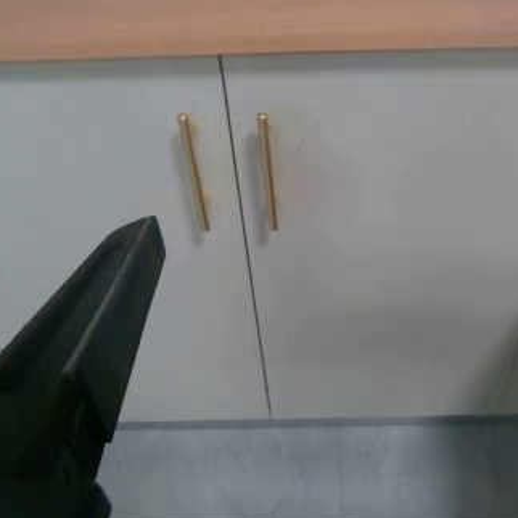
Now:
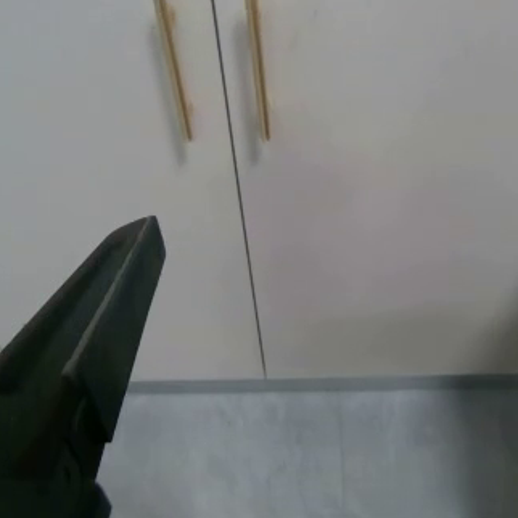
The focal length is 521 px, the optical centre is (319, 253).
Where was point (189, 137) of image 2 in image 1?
[206, 227]
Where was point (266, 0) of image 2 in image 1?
[275, 121]
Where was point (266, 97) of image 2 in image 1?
[274, 197]
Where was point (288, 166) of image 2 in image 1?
[293, 246]
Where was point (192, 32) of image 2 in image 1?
[210, 144]
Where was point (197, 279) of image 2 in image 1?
[210, 336]
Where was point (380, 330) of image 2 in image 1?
[375, 377]
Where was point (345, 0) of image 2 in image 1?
[343, 119]
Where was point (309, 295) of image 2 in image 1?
[311, 349]
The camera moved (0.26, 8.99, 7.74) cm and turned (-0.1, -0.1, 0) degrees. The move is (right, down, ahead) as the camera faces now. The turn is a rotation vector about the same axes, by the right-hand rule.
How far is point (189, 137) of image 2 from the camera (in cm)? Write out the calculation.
Match in image 1: (206, 227)
Lens distortion: small
Corrected for the turn = (206, 227) rotated by (0.1, 0.1, 0) degrees = (207, 226)
Disparity in y = 226 - 137 = 89 px
Pixels from centre = 226 - 253 = -27 px
Depth = (focal length · move down - pixels from centre · move ahead) / disparity = (521 · 8.99 - (-27) · 7.74) / 89 = (4683.79 - (-208.98)) / 89 = 4892.77 / 89 = 55.0 cm
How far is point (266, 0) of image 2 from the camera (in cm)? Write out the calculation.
Match in image 1: (275, 121)
Lens distortion: small
Corrected for the turn = (275, 121) rotated by (0.1, 0.1, 0) degrees = (276, 120)
Disparity in y = 120 - 0 = 120 px
Pixels from centre = 120 - 253 = -133 px
Depth = (focal length · move down - pixels from centre · move ahead) / disparity = (521 · 8.99 - (-133) · 7.74) / 120 = (4683.79 - (-1029.42)) / 120 = 5713.21 / 120 = 47.6 cm
